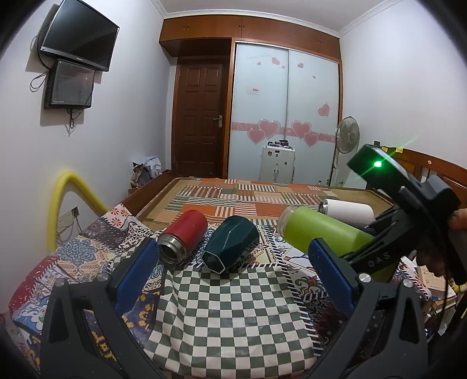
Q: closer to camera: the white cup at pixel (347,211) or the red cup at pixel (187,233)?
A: red cup
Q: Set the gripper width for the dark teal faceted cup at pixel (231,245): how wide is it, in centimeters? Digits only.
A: 6.9
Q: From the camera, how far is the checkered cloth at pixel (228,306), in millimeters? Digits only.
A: 198
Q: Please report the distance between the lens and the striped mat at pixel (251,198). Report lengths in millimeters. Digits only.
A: 1101
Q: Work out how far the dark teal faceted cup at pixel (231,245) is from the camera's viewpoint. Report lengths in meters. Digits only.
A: 0.252
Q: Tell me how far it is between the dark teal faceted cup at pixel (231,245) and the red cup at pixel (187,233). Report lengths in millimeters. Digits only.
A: 79
